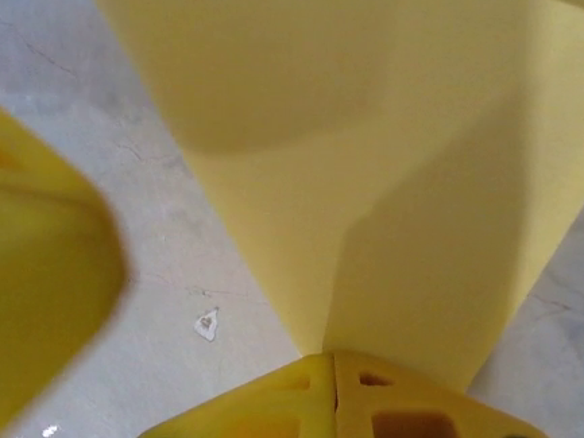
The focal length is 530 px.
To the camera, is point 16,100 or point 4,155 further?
point 16,100

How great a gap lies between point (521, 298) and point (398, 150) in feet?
0.082

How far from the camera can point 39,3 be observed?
10.3 cm

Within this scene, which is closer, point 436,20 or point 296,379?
point 436,20

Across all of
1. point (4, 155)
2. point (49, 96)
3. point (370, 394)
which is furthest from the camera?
point (49, 96)

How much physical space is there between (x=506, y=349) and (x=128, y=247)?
8.1 centimetres

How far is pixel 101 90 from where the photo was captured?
103mm

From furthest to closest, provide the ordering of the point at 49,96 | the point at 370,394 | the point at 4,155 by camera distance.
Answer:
the point at 49,96
the point at 370,394
the point at 4,155

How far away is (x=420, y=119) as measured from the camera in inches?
2.51

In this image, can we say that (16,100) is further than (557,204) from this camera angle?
Yes

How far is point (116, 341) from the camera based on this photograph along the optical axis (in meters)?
0.142

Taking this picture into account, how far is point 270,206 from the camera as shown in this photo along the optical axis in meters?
0.087

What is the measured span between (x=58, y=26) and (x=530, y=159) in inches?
3.55

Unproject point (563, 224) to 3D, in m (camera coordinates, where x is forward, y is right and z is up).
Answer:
(0.060, 0.032, -0.001)

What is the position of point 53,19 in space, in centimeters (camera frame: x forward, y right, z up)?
(10.3, -4.6, 3.9)

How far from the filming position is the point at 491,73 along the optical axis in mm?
56

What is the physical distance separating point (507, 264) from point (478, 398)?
25mm

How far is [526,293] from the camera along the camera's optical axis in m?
0.066

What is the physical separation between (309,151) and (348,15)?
0.020m

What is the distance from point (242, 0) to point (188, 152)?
0.031 meters

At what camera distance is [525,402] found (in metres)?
0.075

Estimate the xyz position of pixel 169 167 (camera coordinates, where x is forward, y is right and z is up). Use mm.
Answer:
(100, -23, 10)

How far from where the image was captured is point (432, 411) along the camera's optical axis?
0.071 metres
